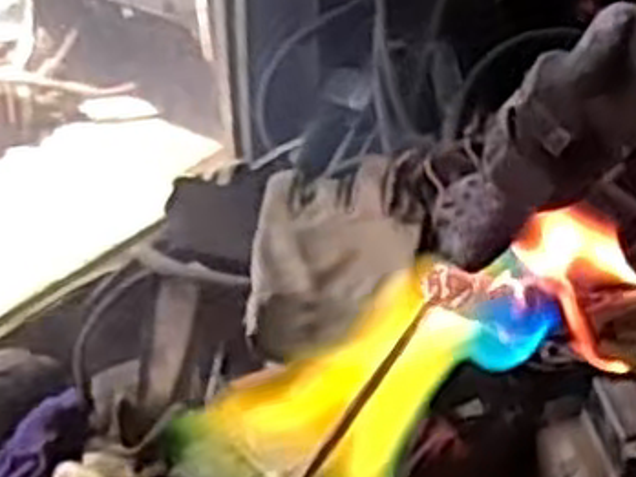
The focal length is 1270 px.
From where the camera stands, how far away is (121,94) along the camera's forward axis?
156.3 cm

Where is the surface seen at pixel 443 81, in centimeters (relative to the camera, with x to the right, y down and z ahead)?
(11.5, -14.4, 115.6)

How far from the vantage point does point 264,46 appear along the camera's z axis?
3.890ft

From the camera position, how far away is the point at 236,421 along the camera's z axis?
3.086 feet

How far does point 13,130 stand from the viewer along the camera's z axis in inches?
59.81

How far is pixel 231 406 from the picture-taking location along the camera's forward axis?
3.104 ft

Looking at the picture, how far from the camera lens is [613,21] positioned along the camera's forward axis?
217 millimetres

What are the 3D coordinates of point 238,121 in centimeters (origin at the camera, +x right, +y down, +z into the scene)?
(-7.2, -11.1, 123.0)

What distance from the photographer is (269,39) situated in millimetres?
1183

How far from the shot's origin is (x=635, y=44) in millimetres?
215

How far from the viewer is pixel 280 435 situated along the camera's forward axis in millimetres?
924

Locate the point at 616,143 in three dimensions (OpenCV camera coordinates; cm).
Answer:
(5.4, -1.7, 22.6)
